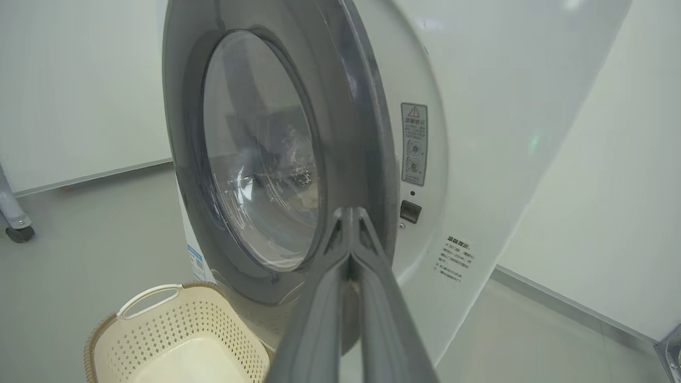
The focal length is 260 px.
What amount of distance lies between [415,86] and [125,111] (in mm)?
1261

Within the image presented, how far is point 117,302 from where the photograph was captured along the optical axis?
2.066 feet

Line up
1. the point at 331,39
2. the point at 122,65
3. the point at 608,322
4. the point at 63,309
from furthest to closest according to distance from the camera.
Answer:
the point at 122,65, the point at 608,322, the point at 63,309, the point at 331,39

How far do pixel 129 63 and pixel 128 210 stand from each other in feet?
1.855

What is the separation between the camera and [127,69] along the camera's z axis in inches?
38.36

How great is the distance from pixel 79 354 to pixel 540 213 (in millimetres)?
1198

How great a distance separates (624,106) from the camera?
22.70 inches

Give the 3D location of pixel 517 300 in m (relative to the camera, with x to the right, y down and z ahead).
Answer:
(0.558, 0.276, 0.807)

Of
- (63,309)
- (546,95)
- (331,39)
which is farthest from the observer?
(63,309)

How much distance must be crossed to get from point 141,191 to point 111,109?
0.336 m

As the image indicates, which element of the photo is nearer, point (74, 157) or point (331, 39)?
point (331, 39)

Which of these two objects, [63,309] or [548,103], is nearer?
[548,103]

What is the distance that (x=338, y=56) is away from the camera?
144 mm

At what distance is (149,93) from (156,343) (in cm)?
103.3

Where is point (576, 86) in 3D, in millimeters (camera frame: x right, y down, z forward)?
(169, -90, 178)

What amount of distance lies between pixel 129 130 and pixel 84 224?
440mm

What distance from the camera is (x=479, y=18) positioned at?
7.78 inches

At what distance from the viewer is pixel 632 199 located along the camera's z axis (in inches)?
24.53

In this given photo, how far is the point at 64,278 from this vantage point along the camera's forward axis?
0.656m

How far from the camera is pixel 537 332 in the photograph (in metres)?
0.708

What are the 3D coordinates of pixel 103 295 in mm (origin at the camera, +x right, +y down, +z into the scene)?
(-594, 208, 637)

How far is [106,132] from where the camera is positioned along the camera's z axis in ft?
3.307

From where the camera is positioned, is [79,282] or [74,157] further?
[74,157]
